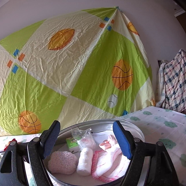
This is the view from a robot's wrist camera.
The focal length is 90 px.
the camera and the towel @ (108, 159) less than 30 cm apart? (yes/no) Yes
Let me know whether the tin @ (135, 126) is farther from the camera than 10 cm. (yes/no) Yes
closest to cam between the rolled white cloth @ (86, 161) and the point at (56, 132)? The point at (56, 132)
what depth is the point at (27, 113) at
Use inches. About 13.6 in
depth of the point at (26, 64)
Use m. About 0.330 m
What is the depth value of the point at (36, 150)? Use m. About 0.051 m
